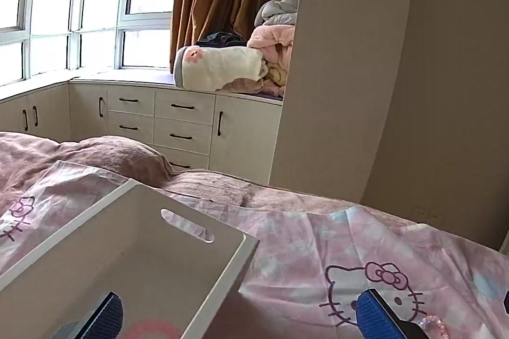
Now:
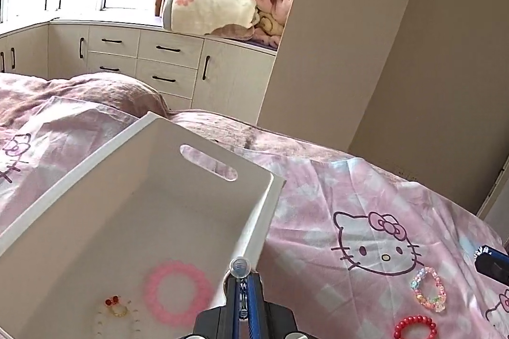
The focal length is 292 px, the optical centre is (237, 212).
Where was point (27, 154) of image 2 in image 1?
[30, 215]
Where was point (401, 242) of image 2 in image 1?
[401, 292]
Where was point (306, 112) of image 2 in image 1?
[317, 161]
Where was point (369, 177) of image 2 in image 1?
[368, 226]
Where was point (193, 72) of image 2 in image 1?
[208, 128]
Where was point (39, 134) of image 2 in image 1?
[42, 198]
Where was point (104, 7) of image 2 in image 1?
[122, 66]
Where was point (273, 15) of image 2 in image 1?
[280, 65]
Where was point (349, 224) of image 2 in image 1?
[342, 277]
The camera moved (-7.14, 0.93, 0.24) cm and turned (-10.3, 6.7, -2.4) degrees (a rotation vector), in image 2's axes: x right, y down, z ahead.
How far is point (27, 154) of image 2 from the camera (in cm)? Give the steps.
In image 1: (30, 215)
Lens distortion: too large to triangulate
Depth by eye ≈ 32.7 cm
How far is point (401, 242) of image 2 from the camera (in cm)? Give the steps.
In image 1: (401, 292)
Lens distortion: too large to triangulate
Depth by eye ≈ 43.2 cm
